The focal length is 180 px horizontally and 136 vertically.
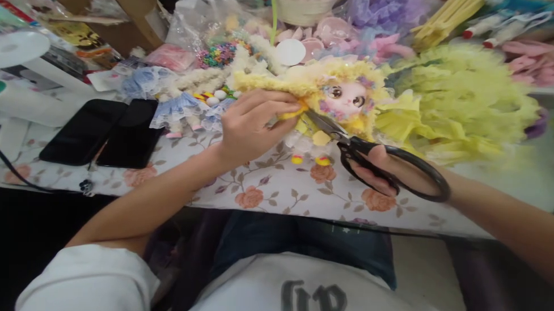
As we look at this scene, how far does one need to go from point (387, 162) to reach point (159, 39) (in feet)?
1.530

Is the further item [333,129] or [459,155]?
[459,155]

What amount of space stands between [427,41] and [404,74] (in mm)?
74

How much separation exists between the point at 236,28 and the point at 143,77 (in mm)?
217

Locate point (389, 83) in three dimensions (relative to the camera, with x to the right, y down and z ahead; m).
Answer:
(0.210, -0.179, 0.313)

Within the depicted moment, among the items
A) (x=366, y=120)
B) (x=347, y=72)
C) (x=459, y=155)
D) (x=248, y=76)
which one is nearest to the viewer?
(x=347, y=72)

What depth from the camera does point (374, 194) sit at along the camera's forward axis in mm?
271

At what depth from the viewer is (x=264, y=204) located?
27.3 cm

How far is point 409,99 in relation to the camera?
0.255m

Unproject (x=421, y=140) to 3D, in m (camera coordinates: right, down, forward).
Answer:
(0.252, -0.035, 0.308)

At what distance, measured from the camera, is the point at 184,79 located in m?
0.290

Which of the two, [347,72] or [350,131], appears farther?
[350,131]

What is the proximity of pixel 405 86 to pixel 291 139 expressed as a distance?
267 millimetres

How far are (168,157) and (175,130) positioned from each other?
0.059 metres

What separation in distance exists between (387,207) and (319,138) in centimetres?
17.6

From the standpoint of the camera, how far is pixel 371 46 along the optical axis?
27.5 cm

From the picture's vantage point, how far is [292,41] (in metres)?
0.284

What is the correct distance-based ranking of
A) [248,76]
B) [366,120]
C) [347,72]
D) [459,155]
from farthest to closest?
1. [459,155]
2. [366,120]
3. [248,76]
4. [347,72]

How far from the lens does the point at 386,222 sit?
273 mm

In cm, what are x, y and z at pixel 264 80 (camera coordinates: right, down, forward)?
(-1.3, -10.3, 17.5)

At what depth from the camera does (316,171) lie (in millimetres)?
279

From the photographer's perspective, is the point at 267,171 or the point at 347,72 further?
the point at 267,171

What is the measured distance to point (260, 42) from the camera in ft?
0.888
